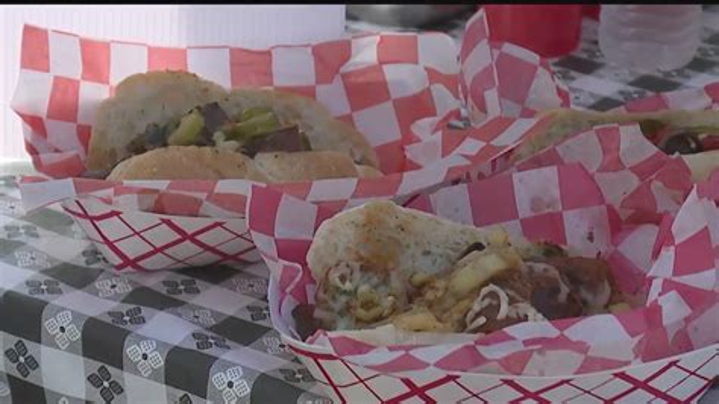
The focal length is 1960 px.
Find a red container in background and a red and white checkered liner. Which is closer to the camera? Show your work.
Red container in background: at (537, 26), depth ≈ 126.0 cm
Red and white checkered liner: at (322, 72), depth ≈ 109.1 cm
Compare the depths: 109.1 < 126.0
Answer: red and white checkered liner
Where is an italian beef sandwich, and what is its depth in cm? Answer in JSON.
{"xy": [445, 277], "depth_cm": 88.0}
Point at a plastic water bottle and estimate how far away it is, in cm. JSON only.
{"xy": [649, 35], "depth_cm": 125.5}
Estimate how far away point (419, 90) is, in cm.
108.1
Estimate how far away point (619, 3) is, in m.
1.26
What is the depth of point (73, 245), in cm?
97.6
